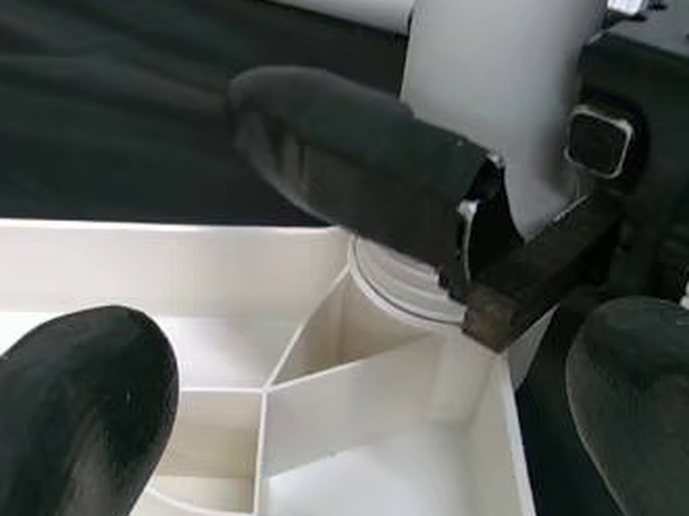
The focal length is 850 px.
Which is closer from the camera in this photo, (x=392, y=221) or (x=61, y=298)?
(x=392, y=221)

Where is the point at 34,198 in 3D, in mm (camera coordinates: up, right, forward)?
(21, -110, 296)

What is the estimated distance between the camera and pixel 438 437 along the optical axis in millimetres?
208

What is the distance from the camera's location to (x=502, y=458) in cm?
18.3

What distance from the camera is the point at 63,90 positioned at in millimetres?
344

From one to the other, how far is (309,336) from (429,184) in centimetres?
7.3

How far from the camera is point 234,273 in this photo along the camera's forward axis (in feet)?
0.74

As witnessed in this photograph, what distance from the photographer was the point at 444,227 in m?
0.14

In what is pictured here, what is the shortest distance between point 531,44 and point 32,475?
0.12m

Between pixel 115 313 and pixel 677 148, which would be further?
pixel 677 148

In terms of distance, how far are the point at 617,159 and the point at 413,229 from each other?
36 mm

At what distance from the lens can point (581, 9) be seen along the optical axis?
5.79 inches

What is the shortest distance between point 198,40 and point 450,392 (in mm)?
248

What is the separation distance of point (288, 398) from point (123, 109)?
19.2 centimetres

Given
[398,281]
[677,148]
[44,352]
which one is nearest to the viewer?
[44,352]

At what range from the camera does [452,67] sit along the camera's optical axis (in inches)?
6.10

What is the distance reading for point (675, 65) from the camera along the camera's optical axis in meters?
0.14

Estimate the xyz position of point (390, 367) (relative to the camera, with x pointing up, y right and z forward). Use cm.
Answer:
(-2.5, 1.0, 19.6)

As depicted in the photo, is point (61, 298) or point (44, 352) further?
point (61, 298)

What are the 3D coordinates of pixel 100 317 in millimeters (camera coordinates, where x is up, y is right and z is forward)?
(-7, -27, 93)

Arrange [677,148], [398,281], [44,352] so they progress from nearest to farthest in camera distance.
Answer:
[44,352] < [677,148] < [398,281]

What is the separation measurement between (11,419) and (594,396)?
0.06 meters

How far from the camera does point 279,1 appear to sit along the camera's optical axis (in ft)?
1.35
